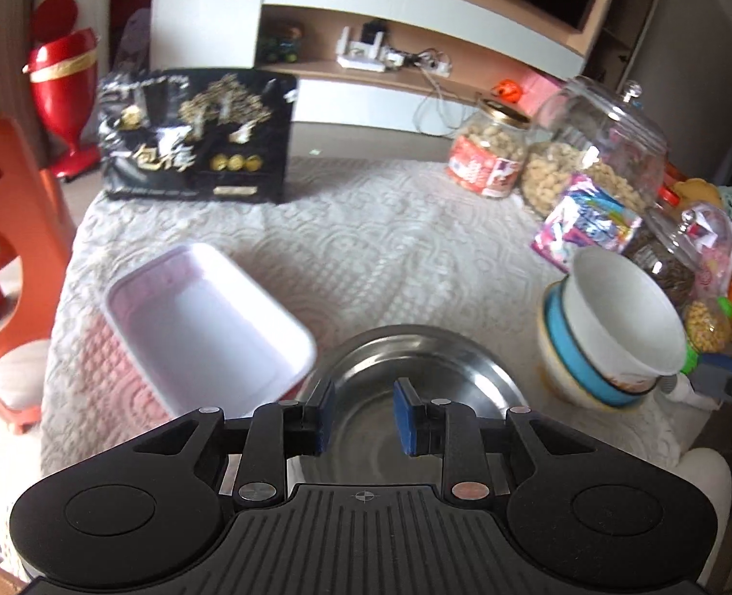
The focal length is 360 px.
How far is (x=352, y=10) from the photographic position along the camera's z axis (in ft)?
3.831

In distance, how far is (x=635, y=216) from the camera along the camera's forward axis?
0.396 m

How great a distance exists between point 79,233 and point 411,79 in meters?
1.747

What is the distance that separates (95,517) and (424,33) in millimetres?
2157

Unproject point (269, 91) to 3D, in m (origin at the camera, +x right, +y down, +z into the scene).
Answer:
(-0.103, -0.221, 0.333)

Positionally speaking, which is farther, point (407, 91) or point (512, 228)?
point (407, 91)

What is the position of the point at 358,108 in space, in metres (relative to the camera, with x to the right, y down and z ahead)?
(-0.032, -0.897, 1.550)

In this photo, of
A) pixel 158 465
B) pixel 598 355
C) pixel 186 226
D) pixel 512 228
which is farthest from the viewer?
pixel 512 228

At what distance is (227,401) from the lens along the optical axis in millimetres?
254

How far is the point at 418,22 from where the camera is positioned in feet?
4.132

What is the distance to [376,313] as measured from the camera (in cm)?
34.6

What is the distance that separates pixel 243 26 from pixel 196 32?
0.200 meters

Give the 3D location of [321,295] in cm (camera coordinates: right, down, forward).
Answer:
(-4.3, -0.2, 34.7)

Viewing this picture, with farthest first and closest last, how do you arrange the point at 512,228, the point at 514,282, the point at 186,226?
the point at 512,228, the point at 514,282, the point at 186,226

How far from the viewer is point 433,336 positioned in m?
0.248

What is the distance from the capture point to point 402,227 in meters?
0.450

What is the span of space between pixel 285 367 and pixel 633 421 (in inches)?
15.42

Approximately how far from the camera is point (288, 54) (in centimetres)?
136.7

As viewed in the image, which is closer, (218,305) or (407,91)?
(218,305)

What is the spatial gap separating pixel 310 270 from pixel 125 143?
268mm

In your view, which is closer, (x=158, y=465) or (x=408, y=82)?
(x=158, y=465)

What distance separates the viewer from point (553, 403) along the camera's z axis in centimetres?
32.1

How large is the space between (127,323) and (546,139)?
63.3cm
